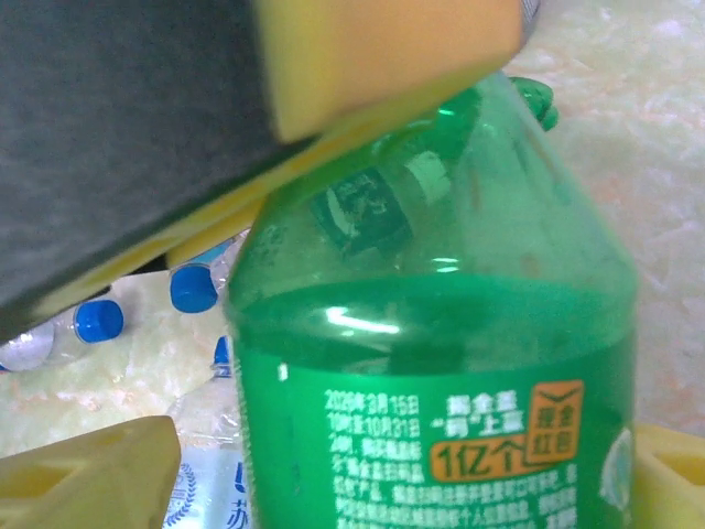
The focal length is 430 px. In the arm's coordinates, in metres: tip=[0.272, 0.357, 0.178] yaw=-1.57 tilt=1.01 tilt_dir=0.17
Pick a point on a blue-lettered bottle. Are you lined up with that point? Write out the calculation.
Blue-lettered bottle: at (209, 496)
Where the gripper would land if lowered straight down: (363, 433)
Offset right in the image ≈ -0.102 m
Offset up in the image ≈ -0.004 m
Image right, in the arm's axes = (cos(yaw), sin(yaw)) = (cos(-1.57), sin(-1.57)) = (0.001, -1.000)
Image up, in the arm's axes = (-sin(yaw), cos(yaw)) = (1.000, 0.001)
Move = offset right × image right + offset up × image up = -0.102 × (0.001, -1.000) + (-0.004) × (1.000, 0.001) = (-0.004, 0.102) m
New position = tip + move = (0.272, 0.357) + (-0.004, 0.102) = (0.268, 0.459) m
Distance to move = √((-0.004)² + 0.102²) = 0.102 m
Lined up (within 0.02 m)? 0.102 ≥ 0.02, so no
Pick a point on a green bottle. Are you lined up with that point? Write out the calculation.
Green bottle: at (498, 379)
Where the gripper would land if lowered straight down: (363, 433)
Offset right in the image ≈ 0.028 m
Offset up in the image ≈ -0.004 m
Image right, in the arm's axes = (cos(yaw), sin(yaw)) = (cos(-1.57), sin(-1.57)) = (0.001, -1.000)
Image up, in the arm's axes = (-sin(yaw), cos(yaw)) = (1.000, 0.001)
Move = offset right × image right + offset up × image up = 0.028 × (0.001, -1.000) + (-0.004) × (1.000, 0.001) = (-0.004, -0.028) m
New position = tip + move = (0.272, 0.357) + (-0.004, -0.028) = (0.268, 0.329) m
Distance to move = √((-0.004)² + (-0.028)²) = 0.028 m
Lined up (within 0.02 m)? 0.028 ≥ 0.02, so no
